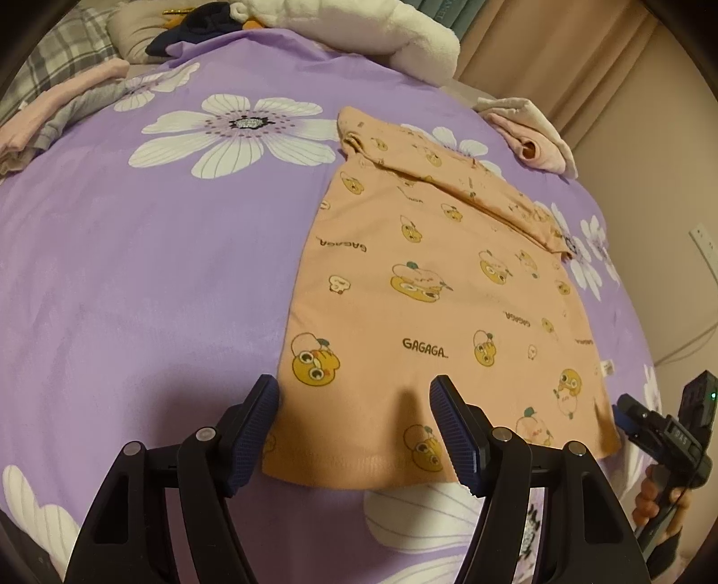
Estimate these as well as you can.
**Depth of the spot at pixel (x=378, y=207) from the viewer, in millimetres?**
The depth is 219 millimetres.

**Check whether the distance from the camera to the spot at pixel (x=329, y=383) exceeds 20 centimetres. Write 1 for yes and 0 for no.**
0

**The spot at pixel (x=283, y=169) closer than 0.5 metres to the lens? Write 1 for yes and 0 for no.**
1

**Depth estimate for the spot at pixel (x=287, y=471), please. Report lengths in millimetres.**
The spot at pixel (x=287, y=471) sits about 101 millimetres away.

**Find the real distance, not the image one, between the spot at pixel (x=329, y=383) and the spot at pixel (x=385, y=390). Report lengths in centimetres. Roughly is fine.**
I'd say 3 centimetres.

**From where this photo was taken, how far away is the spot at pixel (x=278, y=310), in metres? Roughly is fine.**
Somewhere near 0.14 metres.

